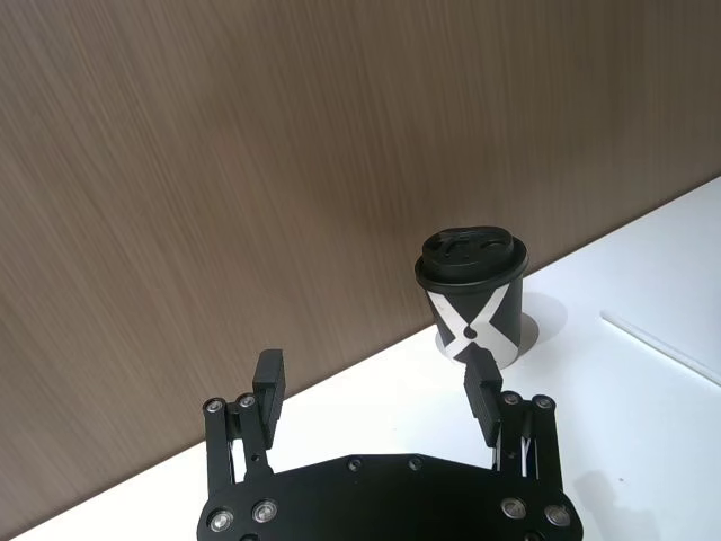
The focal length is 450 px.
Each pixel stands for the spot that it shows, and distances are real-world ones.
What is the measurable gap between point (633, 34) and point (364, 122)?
0.328 meters

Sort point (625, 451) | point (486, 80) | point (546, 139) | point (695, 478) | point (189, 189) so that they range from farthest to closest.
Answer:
point (546, 139)
point (486, 80)
point (189, 189)
point (625, 451)
point (695, 478)

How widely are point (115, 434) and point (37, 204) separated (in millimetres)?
191

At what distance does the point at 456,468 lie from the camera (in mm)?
122

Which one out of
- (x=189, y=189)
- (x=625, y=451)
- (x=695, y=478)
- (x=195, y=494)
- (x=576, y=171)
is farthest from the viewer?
(x=576, y=171)

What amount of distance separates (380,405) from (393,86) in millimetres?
274

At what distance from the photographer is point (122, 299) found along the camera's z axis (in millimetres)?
331

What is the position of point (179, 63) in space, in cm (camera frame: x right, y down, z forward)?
(-12.3, -14.3, 30.2)

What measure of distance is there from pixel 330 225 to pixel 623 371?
10.42 inches

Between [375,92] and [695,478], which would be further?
[375,92]

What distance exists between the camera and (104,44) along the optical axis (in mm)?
281

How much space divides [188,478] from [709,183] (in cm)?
72.8

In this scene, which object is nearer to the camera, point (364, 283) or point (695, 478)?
point (695, 478)

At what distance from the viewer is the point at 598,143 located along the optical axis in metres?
0.495

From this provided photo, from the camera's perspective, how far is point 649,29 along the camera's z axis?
47.3 cm

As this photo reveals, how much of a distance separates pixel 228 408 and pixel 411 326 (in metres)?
0.320

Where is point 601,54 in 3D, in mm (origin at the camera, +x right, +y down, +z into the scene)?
(251, -227, 456)

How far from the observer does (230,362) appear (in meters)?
0.384

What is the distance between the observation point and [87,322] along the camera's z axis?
1.067 feet

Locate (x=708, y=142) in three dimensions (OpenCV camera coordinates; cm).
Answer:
(45.8, -17.1, 57.6)

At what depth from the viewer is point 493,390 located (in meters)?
0.161

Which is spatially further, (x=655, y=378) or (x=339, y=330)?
(x=339, y=330)

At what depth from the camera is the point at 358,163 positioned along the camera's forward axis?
0.380 meters
